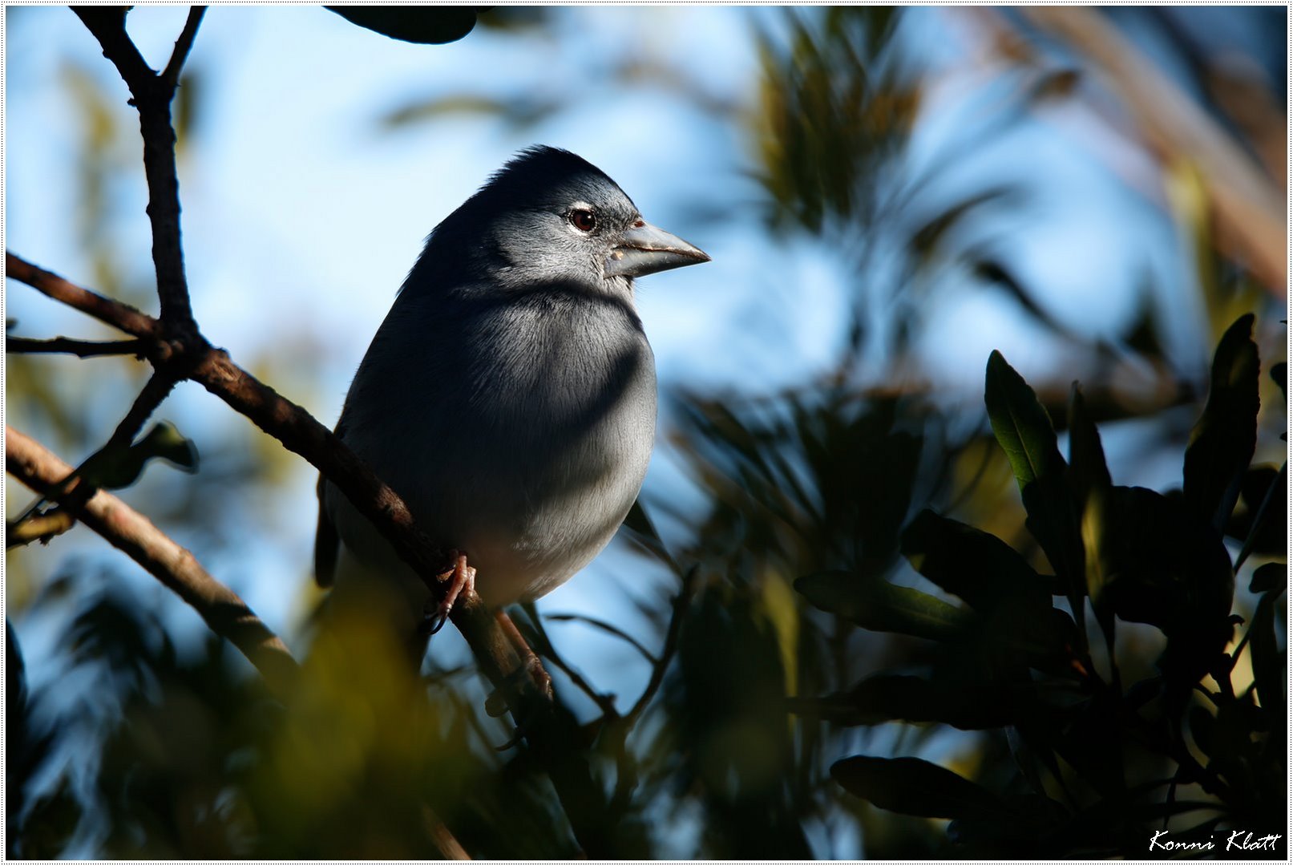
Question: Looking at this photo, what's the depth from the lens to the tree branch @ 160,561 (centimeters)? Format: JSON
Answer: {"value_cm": 39.5}

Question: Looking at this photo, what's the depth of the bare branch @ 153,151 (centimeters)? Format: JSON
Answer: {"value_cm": 36.5}

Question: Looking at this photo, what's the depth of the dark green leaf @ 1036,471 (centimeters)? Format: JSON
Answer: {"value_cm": 31.4}

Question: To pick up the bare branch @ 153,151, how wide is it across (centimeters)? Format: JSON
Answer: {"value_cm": 0.7}

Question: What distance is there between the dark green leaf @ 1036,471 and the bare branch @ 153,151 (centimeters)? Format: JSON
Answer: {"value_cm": 21.6}

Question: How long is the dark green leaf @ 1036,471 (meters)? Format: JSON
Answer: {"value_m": 0.055}

